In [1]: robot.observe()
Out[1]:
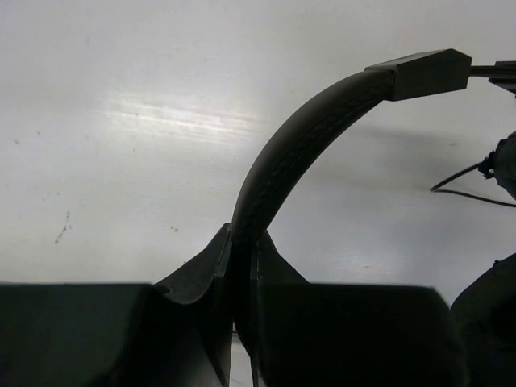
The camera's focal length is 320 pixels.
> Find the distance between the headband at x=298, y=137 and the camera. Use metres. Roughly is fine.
0.10 metres
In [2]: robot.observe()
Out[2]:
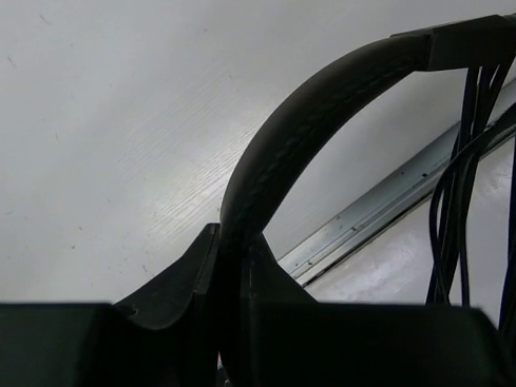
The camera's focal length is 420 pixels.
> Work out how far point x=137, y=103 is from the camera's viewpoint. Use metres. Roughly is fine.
0.46 metres
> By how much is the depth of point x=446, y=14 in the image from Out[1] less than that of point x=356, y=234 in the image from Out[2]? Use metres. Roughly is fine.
0.13 metres
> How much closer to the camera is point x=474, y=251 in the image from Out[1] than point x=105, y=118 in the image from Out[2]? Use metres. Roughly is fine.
0.11 metres
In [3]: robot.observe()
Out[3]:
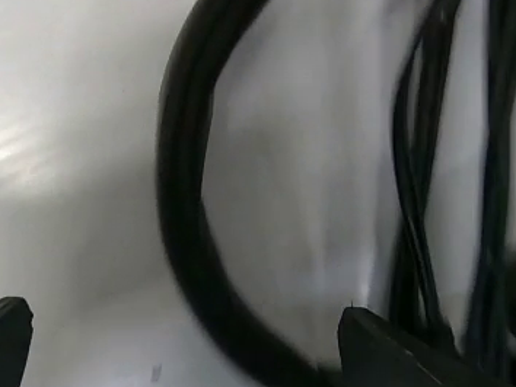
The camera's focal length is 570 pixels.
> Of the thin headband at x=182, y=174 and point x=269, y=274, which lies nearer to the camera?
the thin headband at x=182, y=174
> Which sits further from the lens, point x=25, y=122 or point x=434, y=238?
point x=434, y=238
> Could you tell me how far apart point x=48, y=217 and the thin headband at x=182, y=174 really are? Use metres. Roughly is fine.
0.04 metres
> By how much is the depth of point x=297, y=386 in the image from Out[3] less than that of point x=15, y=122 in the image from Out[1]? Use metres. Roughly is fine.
0.16 metres
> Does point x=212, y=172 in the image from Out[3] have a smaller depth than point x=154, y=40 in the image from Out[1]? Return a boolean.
true
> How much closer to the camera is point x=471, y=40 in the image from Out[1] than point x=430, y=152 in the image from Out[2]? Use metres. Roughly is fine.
0.11 metres
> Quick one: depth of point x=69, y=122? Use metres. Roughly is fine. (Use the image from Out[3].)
0.16 metres
